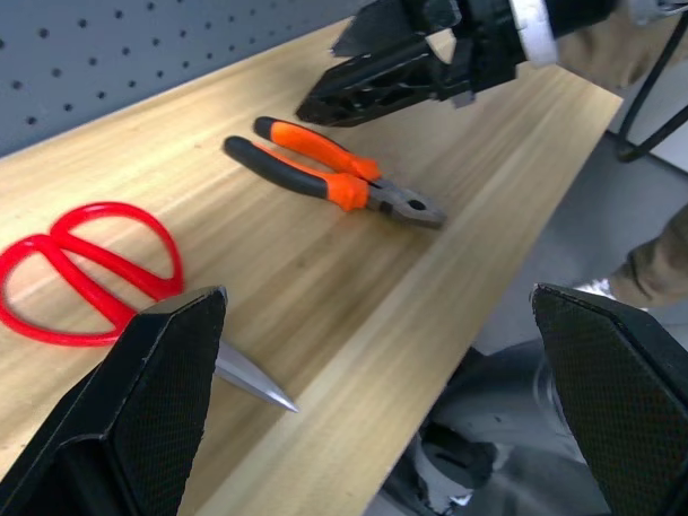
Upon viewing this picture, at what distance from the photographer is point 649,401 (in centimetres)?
6.6

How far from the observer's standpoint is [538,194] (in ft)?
1.184

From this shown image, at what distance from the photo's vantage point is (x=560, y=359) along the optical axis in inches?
3.73

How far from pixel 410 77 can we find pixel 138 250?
174 mm

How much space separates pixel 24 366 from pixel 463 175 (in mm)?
310

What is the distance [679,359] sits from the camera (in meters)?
0.068

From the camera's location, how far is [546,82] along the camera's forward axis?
490 millimetres

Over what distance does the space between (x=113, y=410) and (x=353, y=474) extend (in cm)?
16.6

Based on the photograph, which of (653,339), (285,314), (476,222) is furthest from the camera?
(476,222)

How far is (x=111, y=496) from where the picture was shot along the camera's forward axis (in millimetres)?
59

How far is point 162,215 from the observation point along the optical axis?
0.270 m

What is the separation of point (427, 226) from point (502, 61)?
11.7 centimetres

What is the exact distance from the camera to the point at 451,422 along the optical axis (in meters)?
0.476

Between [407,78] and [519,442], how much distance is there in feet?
1.143

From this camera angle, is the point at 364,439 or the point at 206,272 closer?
the point at 364,439

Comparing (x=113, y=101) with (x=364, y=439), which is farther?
(x=113, y=101)

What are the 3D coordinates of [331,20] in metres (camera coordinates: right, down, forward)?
(-0.014, -0.265, 0.495)

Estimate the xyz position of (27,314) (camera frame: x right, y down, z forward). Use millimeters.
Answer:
(-156, 28, 215)

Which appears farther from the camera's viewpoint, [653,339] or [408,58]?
[408,58]

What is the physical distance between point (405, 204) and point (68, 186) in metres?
0.212

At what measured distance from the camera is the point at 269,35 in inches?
16.97

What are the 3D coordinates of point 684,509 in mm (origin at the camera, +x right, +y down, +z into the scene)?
(47, 35, 61)

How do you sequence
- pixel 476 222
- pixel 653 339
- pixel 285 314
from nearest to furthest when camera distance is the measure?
pixel 653 339, pixel 285 314, pixel 476 222
